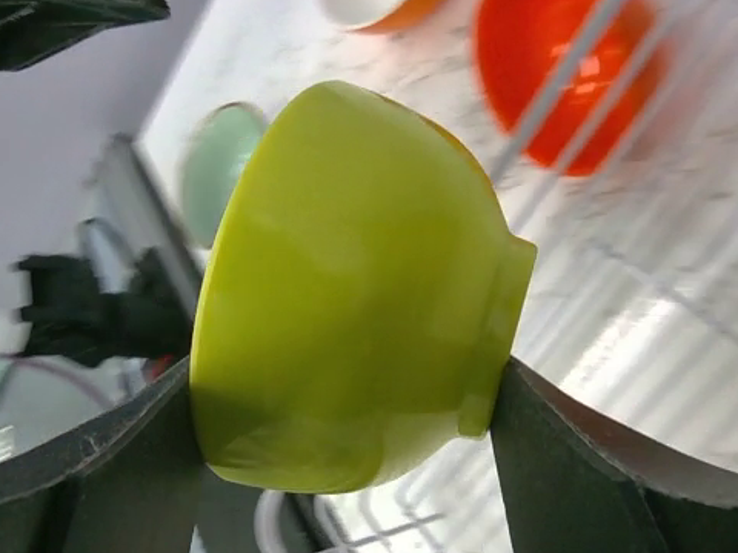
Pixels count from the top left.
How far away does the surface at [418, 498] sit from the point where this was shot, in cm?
The surface at [418, 498] lies at roughly 38.5cm from the camera.
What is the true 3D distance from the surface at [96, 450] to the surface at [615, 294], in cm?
The vector from the surface at [96, 450] to the surface at [615, 294] has a length of 29.3cm.
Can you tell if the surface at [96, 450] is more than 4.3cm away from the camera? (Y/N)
Y
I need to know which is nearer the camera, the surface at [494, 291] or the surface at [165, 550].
Of the surface at [494, 291] and the surface at [165, 550], nearest the camera position is the surface at [165, 550].
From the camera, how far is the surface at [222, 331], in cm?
From the lens, the surface at [222, 331] is about 11.4cm away.
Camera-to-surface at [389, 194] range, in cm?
The camera's distance to the surface at [389, 194] comes out to 11.8cm.
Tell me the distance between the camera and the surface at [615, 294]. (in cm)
In camera coordinates, the surface at [615, 294] has a depth of 32.4cm.
